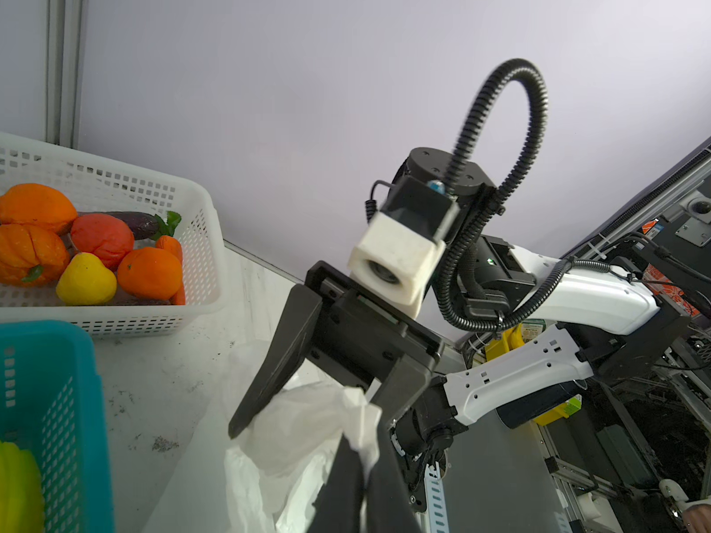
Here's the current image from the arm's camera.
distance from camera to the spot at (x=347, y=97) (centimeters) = 52
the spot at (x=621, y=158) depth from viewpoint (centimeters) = 56
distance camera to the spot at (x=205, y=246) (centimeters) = 49
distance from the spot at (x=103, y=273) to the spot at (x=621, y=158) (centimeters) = 88
